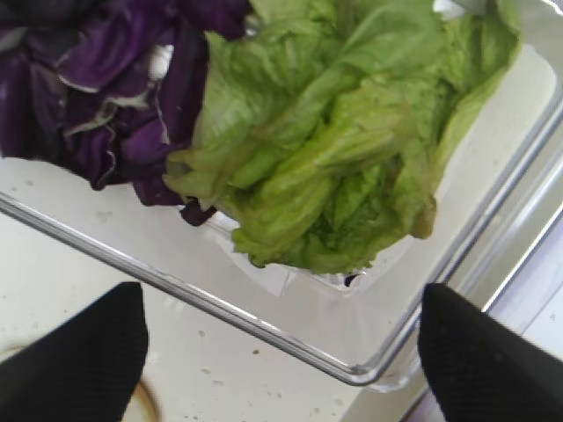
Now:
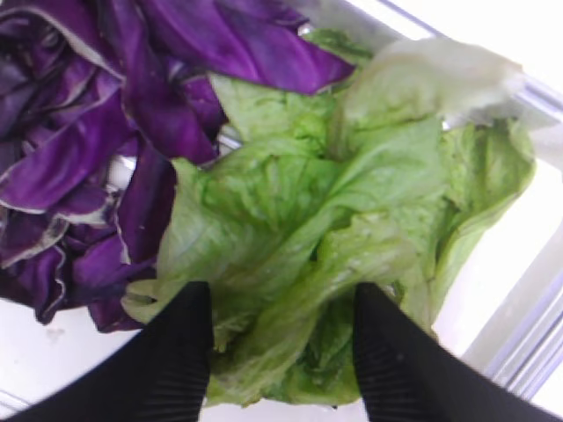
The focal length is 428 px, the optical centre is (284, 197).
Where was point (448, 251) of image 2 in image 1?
[446, 127]
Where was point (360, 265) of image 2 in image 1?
[367, 124]
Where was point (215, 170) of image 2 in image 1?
[241, 41]
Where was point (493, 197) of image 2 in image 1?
[487, 75]
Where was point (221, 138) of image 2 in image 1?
[246, 29]
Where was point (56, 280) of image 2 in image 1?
[108, 152]
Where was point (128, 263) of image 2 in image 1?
[168, 143]
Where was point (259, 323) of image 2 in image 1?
[277, 167]
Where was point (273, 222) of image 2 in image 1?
[290, 88]
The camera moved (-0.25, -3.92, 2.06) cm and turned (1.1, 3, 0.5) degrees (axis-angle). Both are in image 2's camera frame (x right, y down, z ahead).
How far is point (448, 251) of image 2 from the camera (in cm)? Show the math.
In image 1: (446, 127)
Lens distortion: small
Without the rotation = (446, 127) rotated by (-1.1, -3, -0.5) degrees = (420, 135)
Parallax in y = 135 - 251 = -116 px
Pixels from centre = 135 - 197 = -62 px
Depth = (focal length * move down - pixels from centre * move ahead) / parallax = (428 * (-3.92) - (-62) * 2.06) / (-116) = (-1677.76 - (-127.72)) / (-116) = -1550.04 / (-116) = 13.4 cm
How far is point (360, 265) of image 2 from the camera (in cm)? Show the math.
In image 1: (367, 124)
Lens distortion: small
Without the rotation = (367, 124) rotated by (-1.1, -3, -0.5) degrees = (343, 132)
Parallax in y = 132 - 265 = -133 px
Pixels from centre = 132 - 197 = -65 px
Depth = (focal length * move down - pixels from centre * move ahead) / parallax = (428 * (-3.92) - (-65) * 2.06) / (-133) = (-1677.76 - (-133.9)) / (-133) = -1543.86 / (-133) = 11.6 cm
